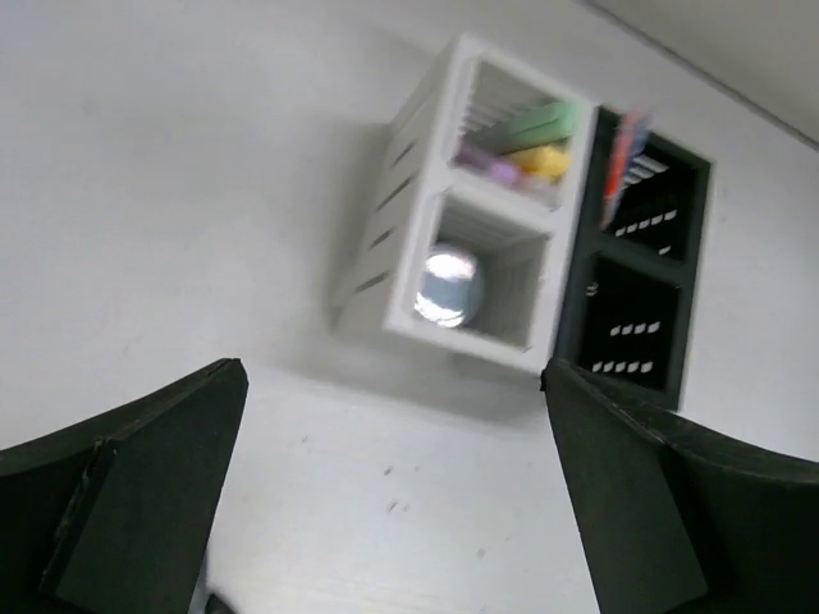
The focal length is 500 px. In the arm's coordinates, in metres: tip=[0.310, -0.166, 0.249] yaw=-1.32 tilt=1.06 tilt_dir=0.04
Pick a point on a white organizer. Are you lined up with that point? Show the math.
White organizer: pixel (428, 201)
Where the gripper would land, going straight down: (292, 375)
Offset right in the picture ≈ 0.057 m
Offset up in the picture ≈ 0.096 m
Picture right, in the arm's axes = (cos(yaw), sin(yaw)) = (cos(-1.32), sin(-1.32)) = (0.248, -0.969)
Picture up, in the arm's axes = (-sin(yaw), cos(yaw)) = (0.969, 0.248)
Move = offset right × picture right + offset up × picture up = 0.057 × (0.248, -0.969) + 0.096 × (0.969, 0.248) = (0.107, -0.031) m
New position = tip + move = (0.310, -0.166) + (0.107, -0.031) = (0.417, -0.197) m
Length of the move = √(0.107² + (-0.031)²) = 0.111 m
Lined up (within 0.02 m)? 0.111 ≥ 0.02, so no
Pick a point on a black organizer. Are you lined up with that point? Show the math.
Black organizer: pixel (632, 271)
Where the gripper would land, going straight down: (292, 375)
Offset right in the picture ≈ 0.206 m
Offset up in the picture ≈ 0.068 m
Picture right, in the arm's axes = (cos(yaw), sin(yaw)) = (cos(-1.32), sin(-1.32)) = (0.248, -0.969)
Picture up, in the arm's axes = (-sin(yaw), cos(yaw)) = (0.969, 0.248)
Move = offset right × picture right + offset up × picture up = 0.206 × (0.248, -0.969) + 0.068 × (0.969, 0.248) = (0.117, -0.183) m
New position = tip + move = (0.310, -0.166) + (0.117, -0.183) = (0.427, -0.349) m
Length of the move = √(0.117² + (-0.183)²) = 0.217 m
Lined up (within 0.02 m)? 0.217 ≥ 0.02, so no
